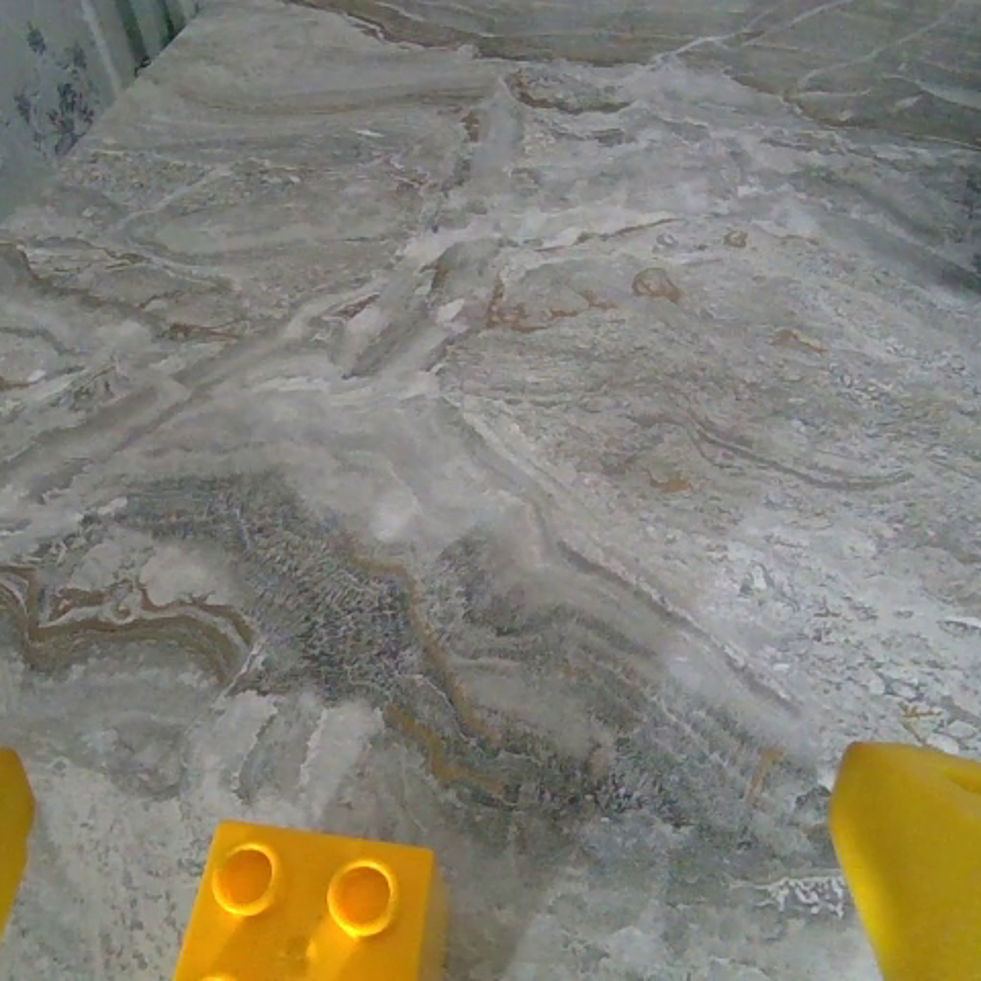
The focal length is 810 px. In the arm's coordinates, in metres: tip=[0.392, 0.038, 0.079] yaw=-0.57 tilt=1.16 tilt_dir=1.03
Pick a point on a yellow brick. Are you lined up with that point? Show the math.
Yellow brick: at (313, 908)
Spot straight below the gripper: (439, 858)
Offset right in the picture ~ -0.017 m
Offset up in the picture ~ -0.007 m
Picture right, in the arm's axes = (cos(yaw), sin(yaw)) = (cos(-0.57), sin(-0.57)) = (0.842, -0.540)
Picture up, in the arm's axes = (-sin(yaw), cos(yaw)) = (0.540, 0.842)
Move = offset right * picture right + offset up * picture up = -0.017 * (0.842, -0.540) + (-0.007) * (0.540, 0.842) = (-0.018, 0.003) m
New position = tip + move = (0.392, 0.038) + (-0.018, 0.003) = (0.374, 0.041) m
Distance to move = sqrt((-0.018)**2 + 0.003**2) = 0.018 m
Lined up (within 0.02 m)? 0.018 < 0.02, so yes
